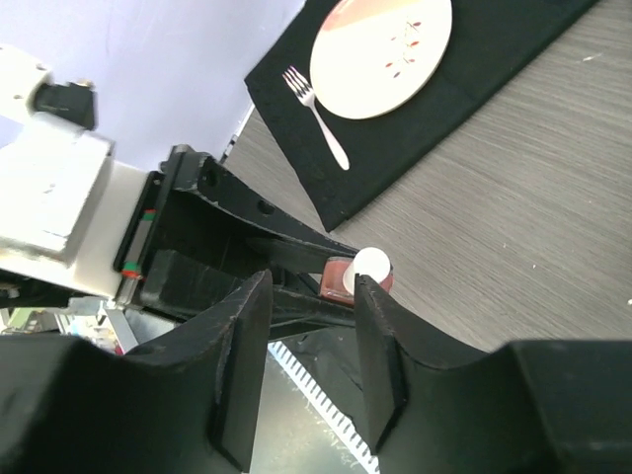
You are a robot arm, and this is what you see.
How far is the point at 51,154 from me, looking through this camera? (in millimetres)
Approx. 115 mm
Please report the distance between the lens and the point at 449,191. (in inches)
Approx. 17.4 in
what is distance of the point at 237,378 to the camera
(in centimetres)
Approx. 8.7 cm
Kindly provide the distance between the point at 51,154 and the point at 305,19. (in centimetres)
Approx. 59.2 cm
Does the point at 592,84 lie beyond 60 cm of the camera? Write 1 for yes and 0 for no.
0
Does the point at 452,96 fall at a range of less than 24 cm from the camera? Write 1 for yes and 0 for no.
0
